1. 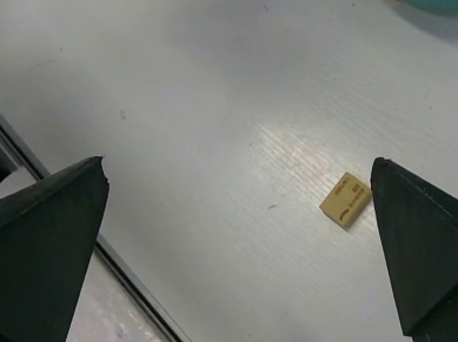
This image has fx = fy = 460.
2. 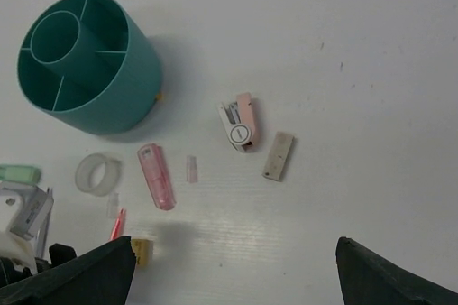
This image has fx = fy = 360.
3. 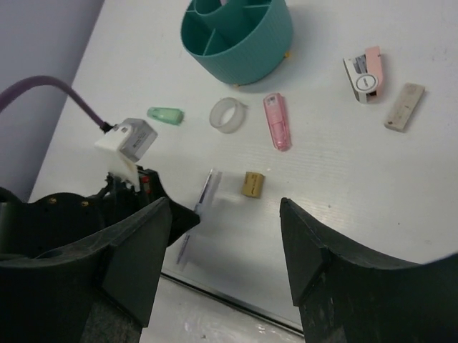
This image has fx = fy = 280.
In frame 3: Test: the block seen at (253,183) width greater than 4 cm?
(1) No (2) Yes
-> 1
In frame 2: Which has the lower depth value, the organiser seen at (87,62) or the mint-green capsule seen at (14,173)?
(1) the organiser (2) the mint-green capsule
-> 1
